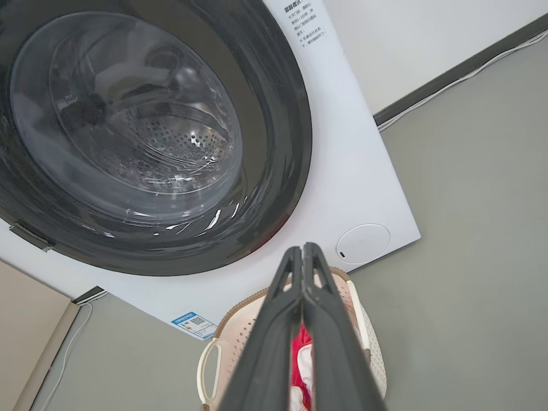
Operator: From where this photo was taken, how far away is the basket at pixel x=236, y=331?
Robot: 58.6 centimeters
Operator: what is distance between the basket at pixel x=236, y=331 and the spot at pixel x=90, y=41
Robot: 53.9 centimeters
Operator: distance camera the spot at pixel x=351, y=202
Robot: 53.1 centimeters
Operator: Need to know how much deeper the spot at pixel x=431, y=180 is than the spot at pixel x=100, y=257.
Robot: 21.6 centimeters
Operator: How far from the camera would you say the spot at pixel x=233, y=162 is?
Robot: 47.2 centimeters
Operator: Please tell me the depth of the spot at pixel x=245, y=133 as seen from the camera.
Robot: 42.1 centimeters
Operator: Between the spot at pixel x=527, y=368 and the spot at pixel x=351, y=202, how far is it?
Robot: 38.0 centimeters
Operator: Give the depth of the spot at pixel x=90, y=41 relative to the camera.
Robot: 37.3 centimeters
